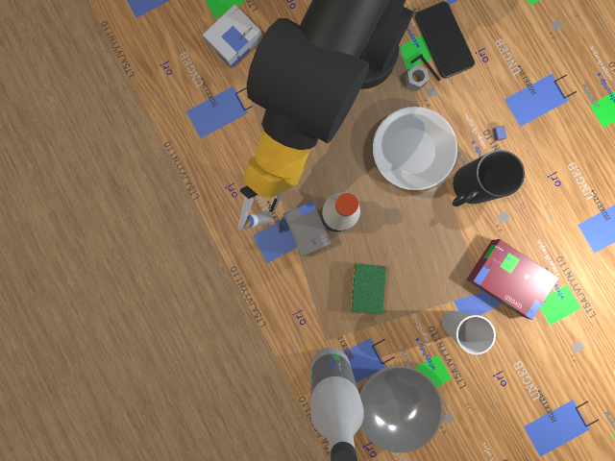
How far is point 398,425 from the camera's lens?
2.160 feet

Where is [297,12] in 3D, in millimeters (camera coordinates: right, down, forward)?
(-21, -451, 707)

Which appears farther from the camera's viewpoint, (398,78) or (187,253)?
(187,253)

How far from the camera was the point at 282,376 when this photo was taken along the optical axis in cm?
132.3

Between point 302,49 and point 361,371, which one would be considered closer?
point 302,49

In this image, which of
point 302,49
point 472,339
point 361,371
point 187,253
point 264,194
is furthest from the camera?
point 187,253

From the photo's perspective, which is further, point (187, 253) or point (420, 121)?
point (187, 253)

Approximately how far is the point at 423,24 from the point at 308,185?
400mm

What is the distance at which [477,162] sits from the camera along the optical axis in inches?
23.48

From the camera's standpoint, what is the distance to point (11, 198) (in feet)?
4.498

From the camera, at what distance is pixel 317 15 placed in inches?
14.96

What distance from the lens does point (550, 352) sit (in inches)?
26.36

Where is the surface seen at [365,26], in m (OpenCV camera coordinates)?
(0.066, -0.231, 0.389)

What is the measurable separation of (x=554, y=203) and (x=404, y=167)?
12.09 inches

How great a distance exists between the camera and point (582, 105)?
0.689 metres

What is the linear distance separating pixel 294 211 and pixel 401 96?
0.325m

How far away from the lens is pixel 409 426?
65.3 cm

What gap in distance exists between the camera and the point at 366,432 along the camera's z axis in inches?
24.56

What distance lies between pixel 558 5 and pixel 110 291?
5.258 ft

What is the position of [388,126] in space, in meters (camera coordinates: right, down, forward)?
(0.160, -0.206, 0.678)

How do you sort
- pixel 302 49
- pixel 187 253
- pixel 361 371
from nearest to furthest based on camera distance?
1. pixel 302 49
2. pixel 361 371
3. pixel 187 253

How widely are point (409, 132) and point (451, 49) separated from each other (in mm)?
187

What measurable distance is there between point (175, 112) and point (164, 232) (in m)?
0.758
